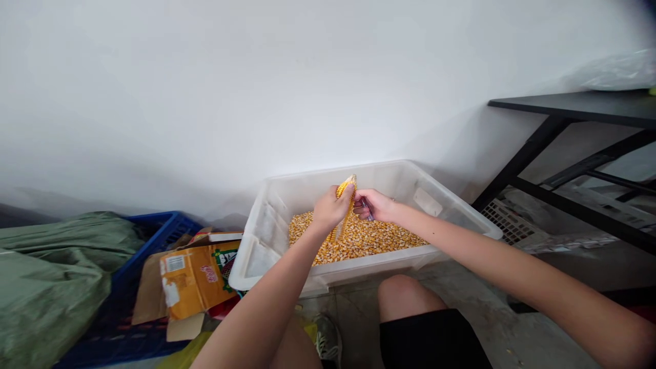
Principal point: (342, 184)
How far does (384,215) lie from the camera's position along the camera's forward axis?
0.329 m

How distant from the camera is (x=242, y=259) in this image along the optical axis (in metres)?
0.294

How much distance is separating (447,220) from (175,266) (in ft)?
2.397

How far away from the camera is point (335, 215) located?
29.6cm

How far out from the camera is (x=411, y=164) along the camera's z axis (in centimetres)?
52.3

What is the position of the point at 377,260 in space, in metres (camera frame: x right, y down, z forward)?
(0.059, 0.170, 0.274)

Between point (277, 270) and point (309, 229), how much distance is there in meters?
0.083

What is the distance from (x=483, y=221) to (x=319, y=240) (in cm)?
33.4

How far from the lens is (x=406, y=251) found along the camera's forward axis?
0.282 m

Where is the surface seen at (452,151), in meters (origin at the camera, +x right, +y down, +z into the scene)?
(0.467, -0.186, 0.683)

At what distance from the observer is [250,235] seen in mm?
337

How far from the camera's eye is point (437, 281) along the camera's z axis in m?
0.685

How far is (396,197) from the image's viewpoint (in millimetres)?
706

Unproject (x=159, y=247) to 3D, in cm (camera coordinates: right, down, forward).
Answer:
(-61.2, 28.0, 54.3)

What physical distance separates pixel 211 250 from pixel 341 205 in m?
0.521

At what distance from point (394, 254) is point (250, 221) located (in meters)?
0.316

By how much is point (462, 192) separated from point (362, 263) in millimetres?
831

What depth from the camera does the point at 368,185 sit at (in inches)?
24.93
